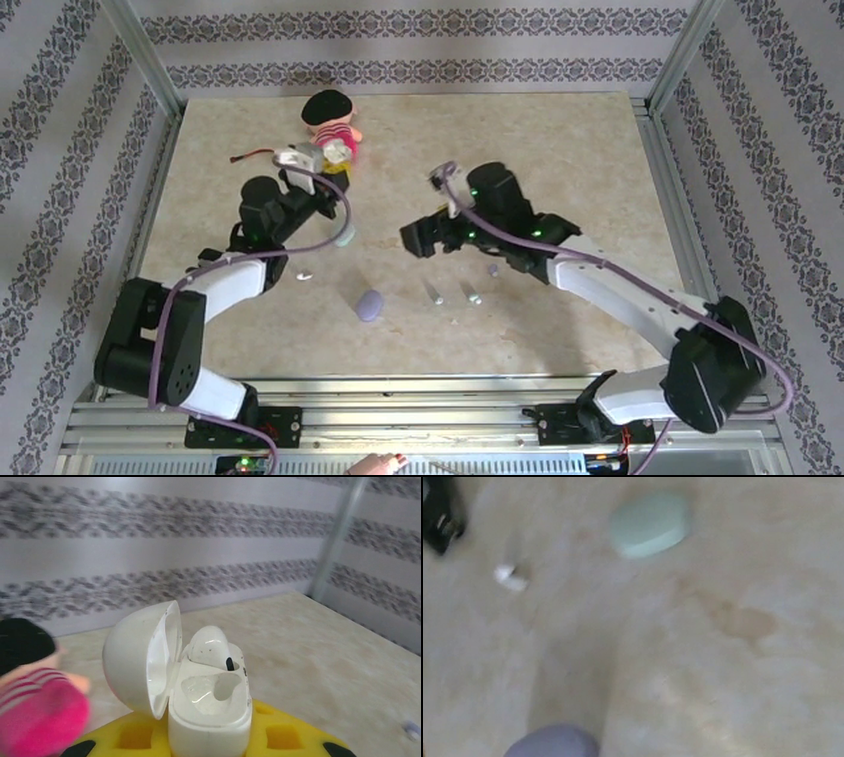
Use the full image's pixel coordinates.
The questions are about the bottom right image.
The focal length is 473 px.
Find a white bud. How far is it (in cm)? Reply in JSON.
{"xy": [509, 577], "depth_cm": 37.4}
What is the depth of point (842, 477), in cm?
32.2
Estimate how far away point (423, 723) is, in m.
0.35
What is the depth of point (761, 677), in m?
0.28
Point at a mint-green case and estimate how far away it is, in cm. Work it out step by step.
Pixel: (649, 524)
Opposite edges: (612, 541), (689, 507)
Size in pixels = √((689 - 612)² + (541 - 507)²) = 84 px
Physical size ≈ 5.9 cm
Distance from the camera = focal length × physical size / size in pixels = 473 × 5.9 / 84 = 33.2 cm
